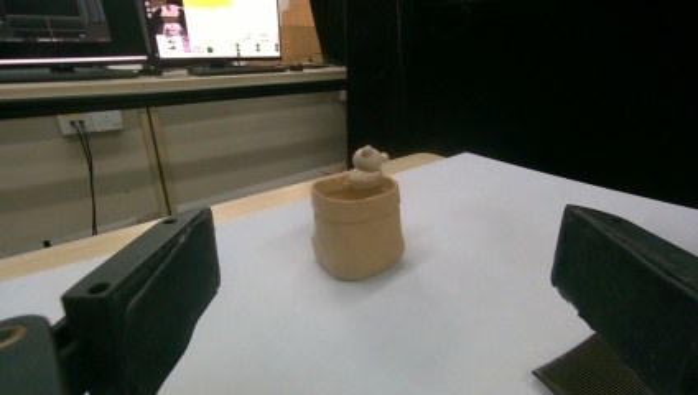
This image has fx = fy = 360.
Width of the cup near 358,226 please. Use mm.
71
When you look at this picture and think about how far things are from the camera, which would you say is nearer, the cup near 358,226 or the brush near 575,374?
brush
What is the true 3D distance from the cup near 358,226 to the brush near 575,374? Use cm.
17.1
